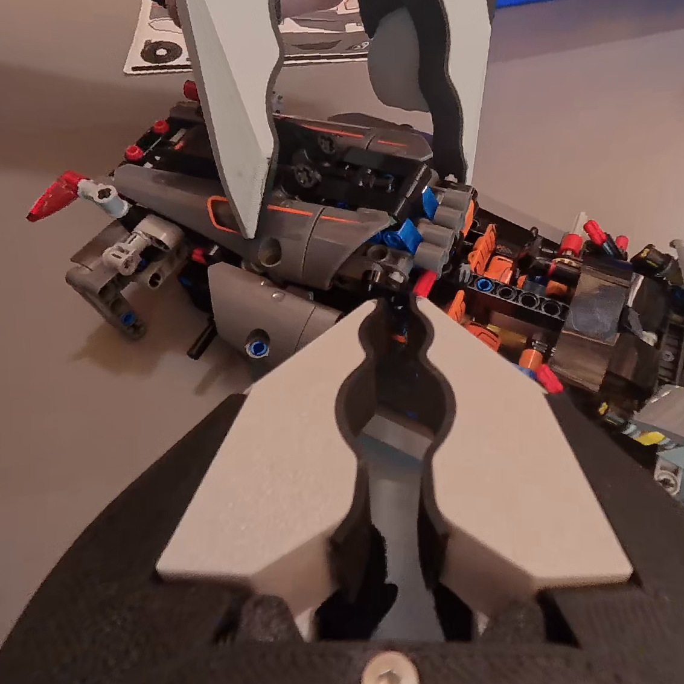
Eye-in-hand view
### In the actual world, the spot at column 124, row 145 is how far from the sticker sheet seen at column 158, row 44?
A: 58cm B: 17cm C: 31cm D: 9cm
D

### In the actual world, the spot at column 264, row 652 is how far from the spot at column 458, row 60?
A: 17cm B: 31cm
A

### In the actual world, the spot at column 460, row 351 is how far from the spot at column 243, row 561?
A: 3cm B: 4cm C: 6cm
C

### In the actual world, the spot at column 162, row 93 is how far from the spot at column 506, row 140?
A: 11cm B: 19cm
B

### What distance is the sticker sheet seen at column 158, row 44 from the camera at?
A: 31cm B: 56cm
A

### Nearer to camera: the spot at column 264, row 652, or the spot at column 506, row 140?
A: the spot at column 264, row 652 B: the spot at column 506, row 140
A

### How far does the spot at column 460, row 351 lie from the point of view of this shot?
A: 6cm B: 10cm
B

